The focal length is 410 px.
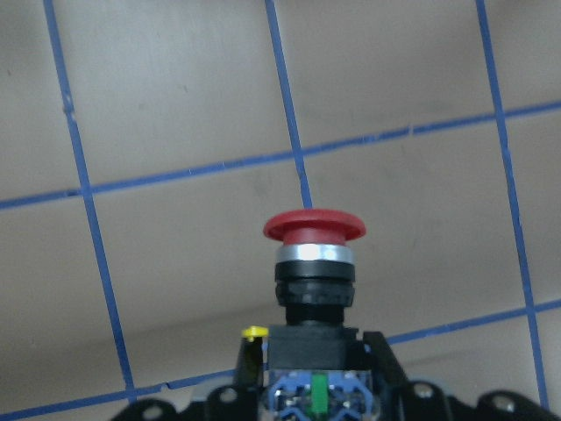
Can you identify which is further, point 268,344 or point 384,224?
point 384,224

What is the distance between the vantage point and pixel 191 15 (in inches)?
17.73

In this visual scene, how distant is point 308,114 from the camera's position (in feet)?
1.51

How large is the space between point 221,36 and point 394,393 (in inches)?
16.87

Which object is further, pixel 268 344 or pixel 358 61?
pixel 358 61

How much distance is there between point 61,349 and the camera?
45.9cm

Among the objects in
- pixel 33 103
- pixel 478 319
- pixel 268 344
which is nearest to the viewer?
pixel 268 344

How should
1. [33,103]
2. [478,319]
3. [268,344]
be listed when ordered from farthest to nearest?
[478,319] → [33,103] → [268,344]

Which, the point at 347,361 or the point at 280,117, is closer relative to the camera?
the point at 347,361

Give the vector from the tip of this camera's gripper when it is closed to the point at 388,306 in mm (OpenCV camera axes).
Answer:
(112, 54, 314)

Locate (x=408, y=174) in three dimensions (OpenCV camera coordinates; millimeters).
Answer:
(146, -42, 469)

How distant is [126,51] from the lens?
44.9 cm

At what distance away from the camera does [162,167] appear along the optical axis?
0.46 meters

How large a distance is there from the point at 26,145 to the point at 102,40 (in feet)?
0.47

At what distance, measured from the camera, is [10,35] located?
442 millimetres

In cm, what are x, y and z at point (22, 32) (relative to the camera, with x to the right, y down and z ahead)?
(-28.4, -19.4, 44.3)

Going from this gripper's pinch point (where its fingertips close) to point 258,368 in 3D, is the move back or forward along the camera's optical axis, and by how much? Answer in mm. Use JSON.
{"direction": "back", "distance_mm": 33}

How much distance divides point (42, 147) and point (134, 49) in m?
0.15

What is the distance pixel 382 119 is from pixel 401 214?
11.1 centimetres

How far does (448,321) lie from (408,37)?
1.088ft

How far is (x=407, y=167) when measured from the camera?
0.47 metres

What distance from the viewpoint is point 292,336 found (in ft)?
0.45

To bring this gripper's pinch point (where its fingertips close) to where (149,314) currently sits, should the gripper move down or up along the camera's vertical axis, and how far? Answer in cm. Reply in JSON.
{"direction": "down", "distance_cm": 6.0}

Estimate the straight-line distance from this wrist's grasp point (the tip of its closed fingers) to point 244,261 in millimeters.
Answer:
309

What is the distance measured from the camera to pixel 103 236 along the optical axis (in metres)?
0.46

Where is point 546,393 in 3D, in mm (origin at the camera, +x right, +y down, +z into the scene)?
(319, 221, 488)

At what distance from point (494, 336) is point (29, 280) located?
54.0 centimetres
